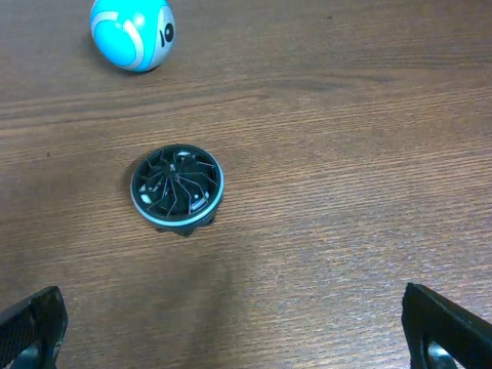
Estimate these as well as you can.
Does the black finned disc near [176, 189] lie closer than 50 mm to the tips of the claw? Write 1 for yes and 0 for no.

0

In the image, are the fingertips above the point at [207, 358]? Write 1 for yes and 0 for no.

1.

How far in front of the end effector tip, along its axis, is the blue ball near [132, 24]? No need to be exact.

17 cm.

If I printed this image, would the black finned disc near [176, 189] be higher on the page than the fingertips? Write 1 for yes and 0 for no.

1.

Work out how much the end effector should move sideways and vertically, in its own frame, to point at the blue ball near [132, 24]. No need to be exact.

6 cm to the left and 8 cm up.

